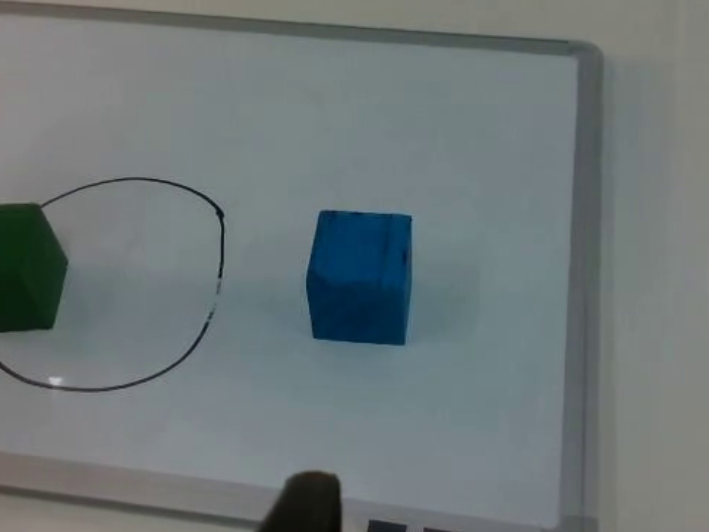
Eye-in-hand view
I want to know how far the spot at (384, 122) is from the camera. Reply in plain English. -> The spot at (384, 122) sits about 587mm away.
Would you say the spot at (695, 397) or the spot at (550, 134) is farther from the camera? Reply in plain English. -> the spot at (550, 134)
If I'm looking through this camera, how far away is the spot at (311, 98)? Reply in plain English. -> It's 607mm away.
Tell me how far into the scene the spot at (339, 418) sits, measured from the camera. Reply in plain English. -> Close to 438mm.
Quick check: how far is the spot at (550, 134) from the spot at (311, 98)? Reply in plain English. -> About 161mm apart.
